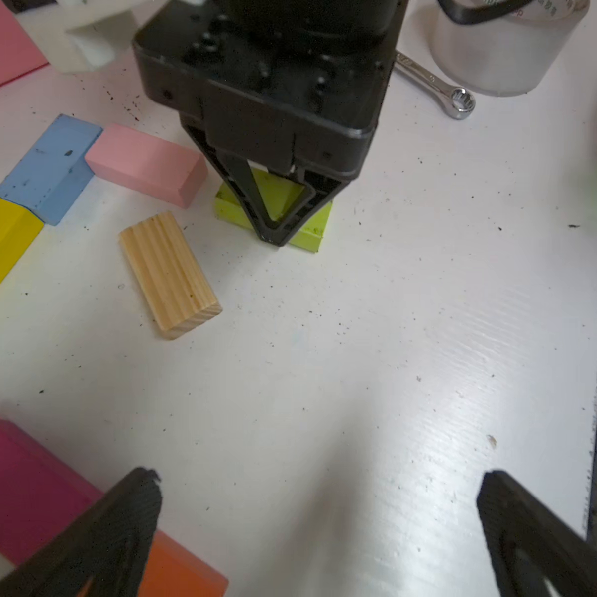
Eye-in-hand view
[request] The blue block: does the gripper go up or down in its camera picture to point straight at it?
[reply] up
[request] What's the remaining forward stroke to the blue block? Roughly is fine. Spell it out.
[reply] one hundred twenty-seven millimetres
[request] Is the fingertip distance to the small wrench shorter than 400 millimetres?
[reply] yes
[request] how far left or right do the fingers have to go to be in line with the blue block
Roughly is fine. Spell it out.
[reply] one hundred forty-eight millimetres to the left
